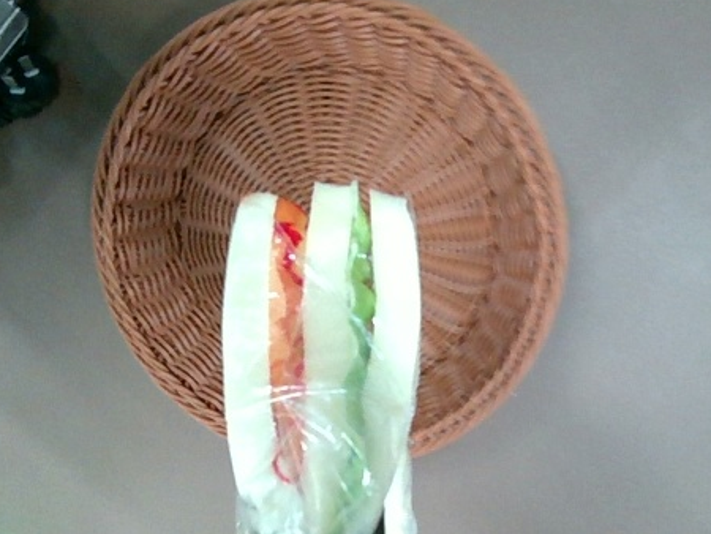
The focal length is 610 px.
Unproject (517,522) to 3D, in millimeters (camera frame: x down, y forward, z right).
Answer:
(197, 450, 125)

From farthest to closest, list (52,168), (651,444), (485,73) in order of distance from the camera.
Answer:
1. (52,168)
2. (651,444)
3. (485,73)

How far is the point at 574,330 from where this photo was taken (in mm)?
411

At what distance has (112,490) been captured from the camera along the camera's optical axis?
51.2 cm

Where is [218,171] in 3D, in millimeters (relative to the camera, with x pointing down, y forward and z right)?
(-63, 421, -90)

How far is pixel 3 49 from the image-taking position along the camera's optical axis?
1.221 ft

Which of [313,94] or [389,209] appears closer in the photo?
[389,209]

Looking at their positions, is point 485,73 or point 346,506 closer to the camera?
point 346,506

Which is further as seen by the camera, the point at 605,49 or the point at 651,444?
the point at 651,444

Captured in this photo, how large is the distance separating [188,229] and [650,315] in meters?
0.321

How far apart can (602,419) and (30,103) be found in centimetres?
44.6

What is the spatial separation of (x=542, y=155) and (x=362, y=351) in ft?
0.804

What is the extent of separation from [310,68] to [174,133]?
9.5cm

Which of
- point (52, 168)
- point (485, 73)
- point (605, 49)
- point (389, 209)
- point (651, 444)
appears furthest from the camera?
point (52, 168)

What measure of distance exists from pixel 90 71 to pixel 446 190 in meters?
0.253

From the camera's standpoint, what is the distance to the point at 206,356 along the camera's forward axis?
43.7 centimetres

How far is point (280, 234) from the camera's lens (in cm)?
14.3

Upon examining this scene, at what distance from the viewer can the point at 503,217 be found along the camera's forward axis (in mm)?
386

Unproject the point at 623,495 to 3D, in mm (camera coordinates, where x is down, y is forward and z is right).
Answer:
(170, 430, 199)

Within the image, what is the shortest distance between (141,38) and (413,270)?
14.06 inches

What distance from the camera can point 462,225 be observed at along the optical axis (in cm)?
39.7

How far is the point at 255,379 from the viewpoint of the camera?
0.425ft

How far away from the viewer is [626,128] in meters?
0.378
